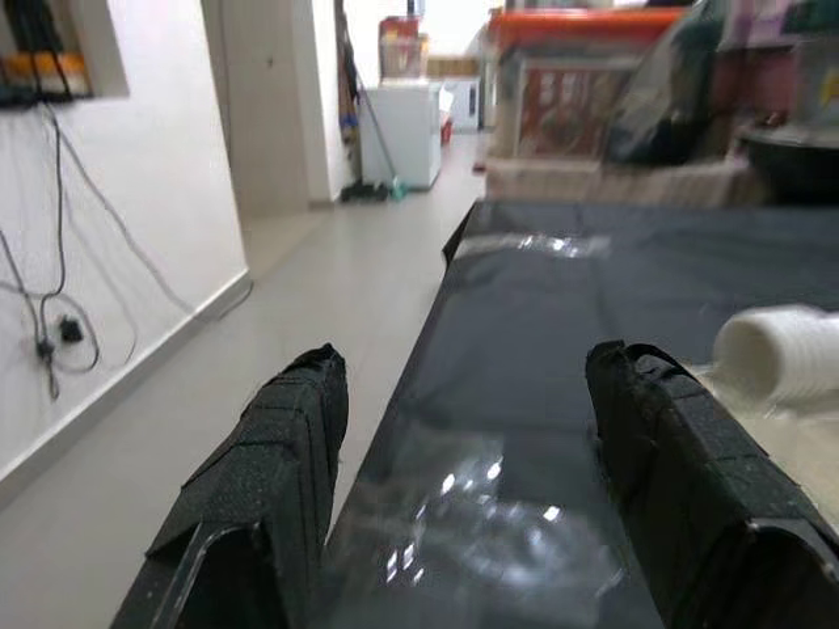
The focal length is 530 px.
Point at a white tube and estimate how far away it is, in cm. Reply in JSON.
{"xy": [776, 354], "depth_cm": 25.7}
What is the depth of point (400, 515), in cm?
24.8
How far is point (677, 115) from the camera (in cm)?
102.1
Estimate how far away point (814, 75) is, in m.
0.860
